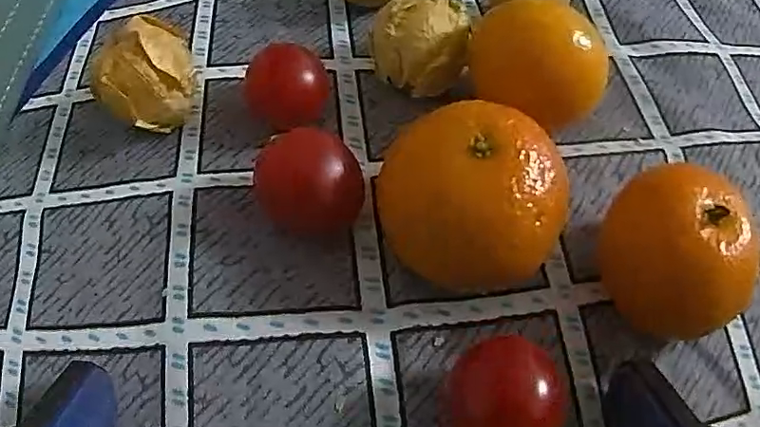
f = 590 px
Operator: More than 74 mm wide: is that true of the orange near x=469, y=189? (yes/no)
Robot: No
Operator: Given the small red tomato near x=285, y=77 and the red cherry tomato near x=506, y=399, return the one farther from the camera.
Robot: The small red tomato
Operator: If I'm looking through this camera, how far away is the orange near x=469, y=189, in mm?
Robot: 105 mm
